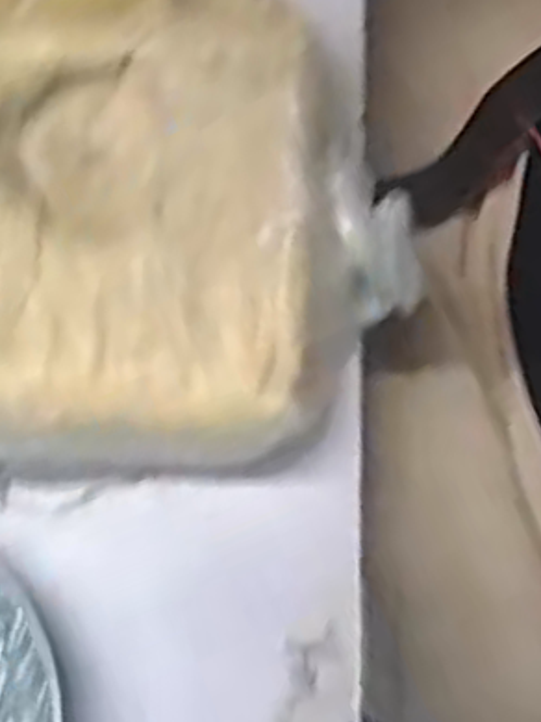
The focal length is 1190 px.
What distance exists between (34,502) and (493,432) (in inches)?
6.40

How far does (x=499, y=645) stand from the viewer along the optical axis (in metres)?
0.44

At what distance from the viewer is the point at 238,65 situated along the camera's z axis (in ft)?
1.29

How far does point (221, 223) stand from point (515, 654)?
192 millimetres

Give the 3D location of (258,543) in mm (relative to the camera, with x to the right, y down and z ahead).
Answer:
(-4, 60, 386)

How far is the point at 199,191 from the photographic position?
38.4 centimetres

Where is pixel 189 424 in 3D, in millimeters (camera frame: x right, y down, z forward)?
(-25, 20, 367)

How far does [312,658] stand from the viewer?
1.228 feet

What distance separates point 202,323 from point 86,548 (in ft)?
0.28

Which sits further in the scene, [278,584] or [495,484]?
[495,484]

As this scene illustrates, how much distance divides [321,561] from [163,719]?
2.82 inches

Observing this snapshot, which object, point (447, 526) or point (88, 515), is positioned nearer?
point (88, 515)

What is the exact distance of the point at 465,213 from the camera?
0.49m

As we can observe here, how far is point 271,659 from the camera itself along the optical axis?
0.38 m

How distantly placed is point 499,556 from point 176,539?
120mm

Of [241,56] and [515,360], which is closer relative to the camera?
[241,56]

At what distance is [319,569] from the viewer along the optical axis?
1.258 ft

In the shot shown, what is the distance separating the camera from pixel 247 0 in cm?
38.8

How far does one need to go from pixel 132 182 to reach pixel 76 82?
40 mm

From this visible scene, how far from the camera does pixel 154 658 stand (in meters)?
0.38

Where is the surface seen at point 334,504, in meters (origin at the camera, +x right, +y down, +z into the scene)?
(0.021, 0.047, 0.386)
